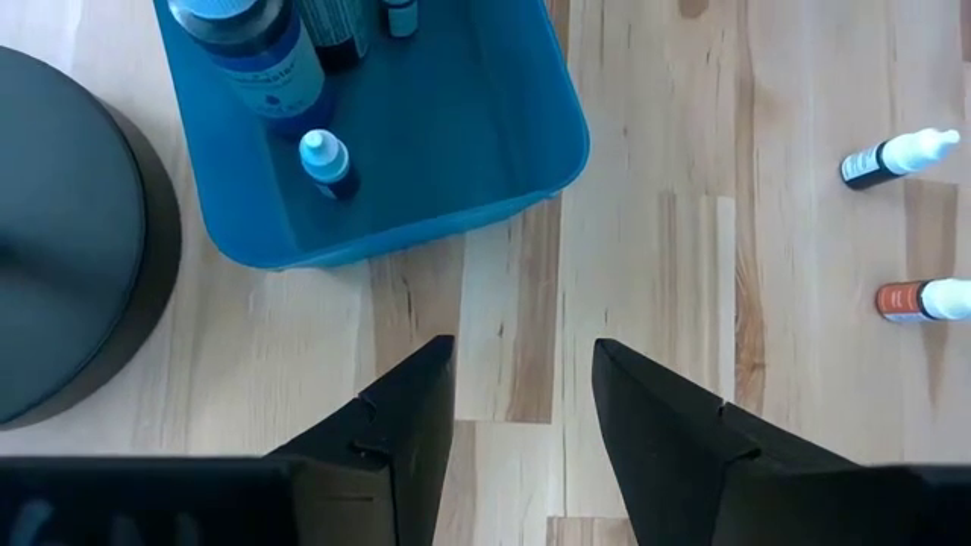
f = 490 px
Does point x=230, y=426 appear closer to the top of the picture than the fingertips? No
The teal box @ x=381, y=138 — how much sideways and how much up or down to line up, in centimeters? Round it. Left: 6 cm and up: 4 cm
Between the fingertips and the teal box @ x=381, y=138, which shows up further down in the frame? The fingertips
